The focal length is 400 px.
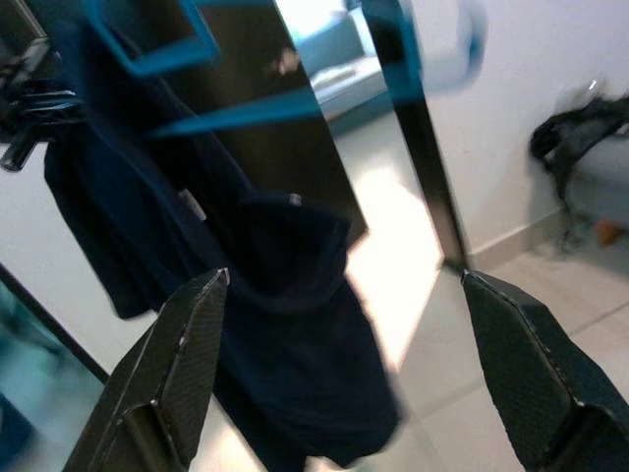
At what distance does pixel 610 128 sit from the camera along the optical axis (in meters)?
1.029

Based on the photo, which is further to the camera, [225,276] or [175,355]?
[225,276]

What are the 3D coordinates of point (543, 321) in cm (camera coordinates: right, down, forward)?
(4.7, 1.9, 8.2)

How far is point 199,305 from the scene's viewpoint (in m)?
0.087

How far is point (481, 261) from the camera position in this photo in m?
1.219

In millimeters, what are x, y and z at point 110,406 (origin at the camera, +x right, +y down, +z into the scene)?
(-36, 31, 69)

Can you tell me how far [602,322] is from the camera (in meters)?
0.983

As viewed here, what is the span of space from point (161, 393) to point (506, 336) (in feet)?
0.236

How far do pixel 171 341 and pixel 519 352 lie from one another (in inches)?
2.80

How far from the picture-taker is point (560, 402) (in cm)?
7.0

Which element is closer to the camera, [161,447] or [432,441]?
[161,447]

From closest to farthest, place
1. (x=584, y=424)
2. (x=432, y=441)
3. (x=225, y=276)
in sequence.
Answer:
(x=584, y=424) → (x=225, y=276) → (x=432, y=441)

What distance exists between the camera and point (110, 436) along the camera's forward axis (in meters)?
0.064

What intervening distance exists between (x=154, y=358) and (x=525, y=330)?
0.074 m

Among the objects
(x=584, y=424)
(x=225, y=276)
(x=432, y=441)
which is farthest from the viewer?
(x=432, y=441)

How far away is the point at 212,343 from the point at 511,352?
0.065m

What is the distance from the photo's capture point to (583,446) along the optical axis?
69 millimetres

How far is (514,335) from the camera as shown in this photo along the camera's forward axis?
8.4cm

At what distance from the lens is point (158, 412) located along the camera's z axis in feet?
0.220

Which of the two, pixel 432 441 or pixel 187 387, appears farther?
pixel 432 441

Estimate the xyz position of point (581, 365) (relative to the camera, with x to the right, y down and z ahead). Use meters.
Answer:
(0.048, 0.025, 0.071)

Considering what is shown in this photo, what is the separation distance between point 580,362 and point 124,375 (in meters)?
0.085
